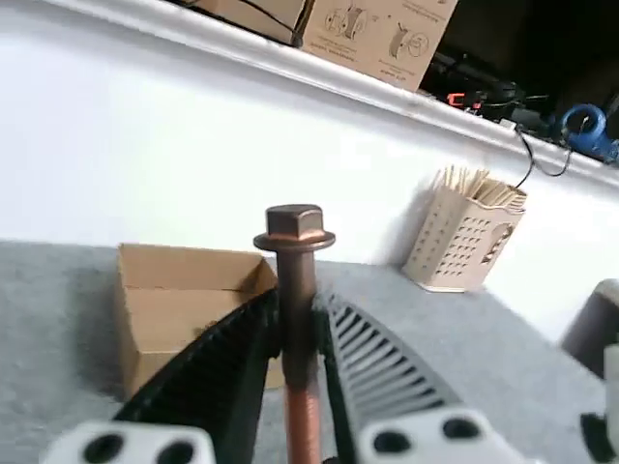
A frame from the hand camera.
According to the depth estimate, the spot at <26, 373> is 32 centimetres from the camera.
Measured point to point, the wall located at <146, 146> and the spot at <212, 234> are 14 centimetres apart.
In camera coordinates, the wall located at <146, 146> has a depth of 46 centimetres.
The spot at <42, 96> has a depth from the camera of 40 centimetres.
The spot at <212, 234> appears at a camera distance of 55 centimetres.
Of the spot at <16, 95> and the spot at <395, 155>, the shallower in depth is the spot at <16, 95>.
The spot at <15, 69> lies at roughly 38 centimetres from the camera.
